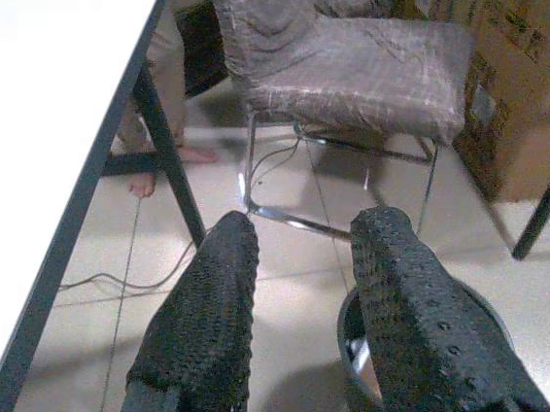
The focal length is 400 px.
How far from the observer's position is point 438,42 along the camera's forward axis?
801mm

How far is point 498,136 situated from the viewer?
958 mm

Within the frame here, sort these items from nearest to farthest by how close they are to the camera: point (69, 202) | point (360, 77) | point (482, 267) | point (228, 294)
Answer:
point (228, 294) → point (69, 202) → point (360, 77) → point (482, 267)

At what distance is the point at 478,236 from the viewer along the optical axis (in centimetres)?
96.7

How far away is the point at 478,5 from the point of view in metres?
0.959

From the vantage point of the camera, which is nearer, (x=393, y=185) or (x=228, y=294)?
(x=228, y=294)

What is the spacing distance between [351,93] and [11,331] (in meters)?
0.659

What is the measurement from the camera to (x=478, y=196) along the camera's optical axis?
3.436 feet

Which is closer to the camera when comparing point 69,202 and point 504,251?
point 69,202

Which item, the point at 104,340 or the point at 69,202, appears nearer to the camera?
the point at 69,202

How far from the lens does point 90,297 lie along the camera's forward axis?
94.7 cm

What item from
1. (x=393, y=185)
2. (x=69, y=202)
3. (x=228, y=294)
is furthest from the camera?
(x=393, y=185)

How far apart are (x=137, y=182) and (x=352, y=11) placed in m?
0.759

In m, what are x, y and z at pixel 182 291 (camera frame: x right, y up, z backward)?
(-0.016, -0.015, -0.069)

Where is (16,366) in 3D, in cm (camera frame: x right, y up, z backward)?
(-10.6, -6.6, -16.1)

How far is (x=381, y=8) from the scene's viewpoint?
3.389 ft

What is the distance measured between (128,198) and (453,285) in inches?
46.41

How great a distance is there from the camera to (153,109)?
0.518 meters

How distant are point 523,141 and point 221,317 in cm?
100.0

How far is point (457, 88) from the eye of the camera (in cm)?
71.3

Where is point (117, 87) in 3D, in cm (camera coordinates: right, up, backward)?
(-11.7, 8.7, -28.9)

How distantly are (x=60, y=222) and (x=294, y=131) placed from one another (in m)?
1.108

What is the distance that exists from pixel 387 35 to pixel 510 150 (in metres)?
0.395
